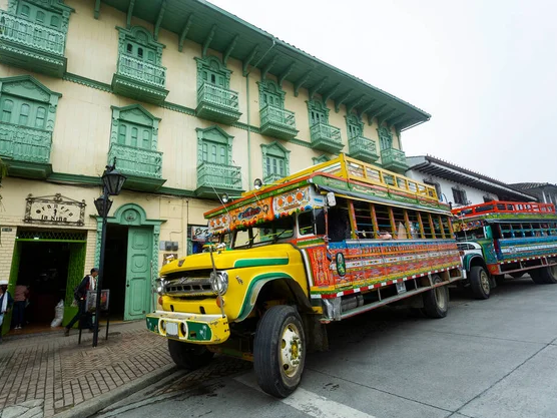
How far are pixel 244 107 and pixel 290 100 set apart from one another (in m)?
3.30

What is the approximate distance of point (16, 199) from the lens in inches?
320

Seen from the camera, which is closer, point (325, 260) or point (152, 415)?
point (152, 415)

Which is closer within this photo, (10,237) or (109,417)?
(109,417)

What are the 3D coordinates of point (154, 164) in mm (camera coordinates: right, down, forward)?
(-4534, -1615, 10160)

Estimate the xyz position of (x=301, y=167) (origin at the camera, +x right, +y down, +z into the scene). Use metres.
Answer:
(1.22, -2.26, 15.46)

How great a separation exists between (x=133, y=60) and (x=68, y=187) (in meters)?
5.24

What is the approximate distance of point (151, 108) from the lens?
438 inches

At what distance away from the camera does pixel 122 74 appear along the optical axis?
995 cm

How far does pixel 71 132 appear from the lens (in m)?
9.37

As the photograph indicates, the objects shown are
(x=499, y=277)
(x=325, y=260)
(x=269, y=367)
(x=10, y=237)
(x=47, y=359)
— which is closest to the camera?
(x=269, y=367)

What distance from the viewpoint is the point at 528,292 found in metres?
10.9

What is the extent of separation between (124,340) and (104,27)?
1141cm

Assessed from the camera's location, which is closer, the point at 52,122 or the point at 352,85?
the point at 52,122

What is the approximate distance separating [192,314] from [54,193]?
26.3ft

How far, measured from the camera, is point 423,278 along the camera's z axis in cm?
737

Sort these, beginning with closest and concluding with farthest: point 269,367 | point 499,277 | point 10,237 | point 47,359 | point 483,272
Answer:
1. point 269,367
2. point 47,359
3. point 10,237
4. point 483,272
5. point 499,277

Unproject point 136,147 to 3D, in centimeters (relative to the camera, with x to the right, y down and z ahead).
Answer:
(-509, -219, 994)

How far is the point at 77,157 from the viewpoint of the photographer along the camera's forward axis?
367 inches

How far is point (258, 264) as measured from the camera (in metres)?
3.82

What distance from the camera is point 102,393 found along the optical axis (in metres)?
3.96

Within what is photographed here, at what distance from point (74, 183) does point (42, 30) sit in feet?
16.8

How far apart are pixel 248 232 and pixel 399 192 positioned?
3.82 m
